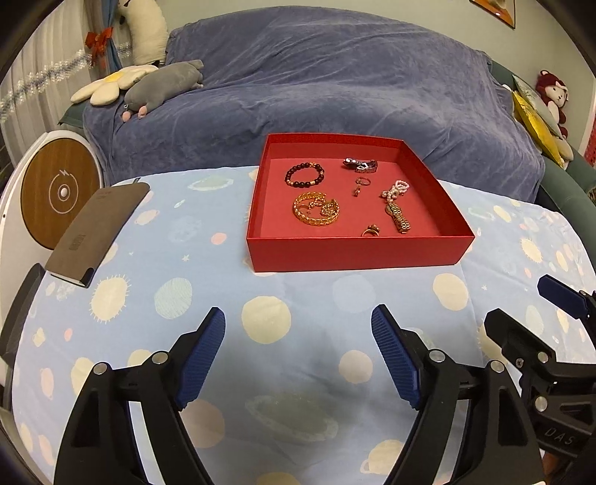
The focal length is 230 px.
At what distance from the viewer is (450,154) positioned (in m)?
0.677

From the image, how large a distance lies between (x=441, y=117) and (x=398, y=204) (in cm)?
72.0

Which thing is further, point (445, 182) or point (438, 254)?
point (445, 182)

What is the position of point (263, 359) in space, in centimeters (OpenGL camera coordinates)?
(-3.0, -9.1, -17.7)

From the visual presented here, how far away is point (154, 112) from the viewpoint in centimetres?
68.7

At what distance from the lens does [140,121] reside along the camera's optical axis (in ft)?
2.201

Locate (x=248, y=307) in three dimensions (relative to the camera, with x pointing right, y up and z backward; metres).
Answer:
(-0.048, -0.053, -0.208)

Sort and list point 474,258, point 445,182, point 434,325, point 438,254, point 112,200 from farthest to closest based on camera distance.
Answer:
point 445,182 → point 112,200 → point 474,258 → point 438,254 → point 434,325

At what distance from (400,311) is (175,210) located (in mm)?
315

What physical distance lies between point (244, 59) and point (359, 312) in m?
1.272

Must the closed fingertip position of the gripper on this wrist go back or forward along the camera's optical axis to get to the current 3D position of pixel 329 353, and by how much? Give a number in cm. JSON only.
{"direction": "forward", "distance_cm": 5.0}

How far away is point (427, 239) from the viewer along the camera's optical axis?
20.0cm

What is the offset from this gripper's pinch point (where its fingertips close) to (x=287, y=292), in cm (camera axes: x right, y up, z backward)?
(-1.1, -0.5, -8.8)

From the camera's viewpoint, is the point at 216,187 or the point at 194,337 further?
the point at 216,187

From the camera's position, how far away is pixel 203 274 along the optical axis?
0.230 meters

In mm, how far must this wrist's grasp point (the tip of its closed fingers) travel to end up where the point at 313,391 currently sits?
83

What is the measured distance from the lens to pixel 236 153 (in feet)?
2.454

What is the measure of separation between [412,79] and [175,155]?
114.1 cm

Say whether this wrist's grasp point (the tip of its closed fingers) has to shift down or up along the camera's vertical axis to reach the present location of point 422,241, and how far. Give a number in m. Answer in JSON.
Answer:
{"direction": "up", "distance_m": 0.044}

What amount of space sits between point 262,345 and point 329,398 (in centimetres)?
7.2

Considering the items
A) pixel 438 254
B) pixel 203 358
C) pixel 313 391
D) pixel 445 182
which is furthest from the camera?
pixel 445 182

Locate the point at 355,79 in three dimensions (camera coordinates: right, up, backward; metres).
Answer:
(0.257, 0.782, -0.819)

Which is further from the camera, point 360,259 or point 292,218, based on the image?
point 292,218

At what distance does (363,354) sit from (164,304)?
0.650 ft

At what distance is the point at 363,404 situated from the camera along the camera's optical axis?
15.0 cm

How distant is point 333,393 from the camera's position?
15.8 centimetres

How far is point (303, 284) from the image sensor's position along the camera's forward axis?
22.5 centimetres
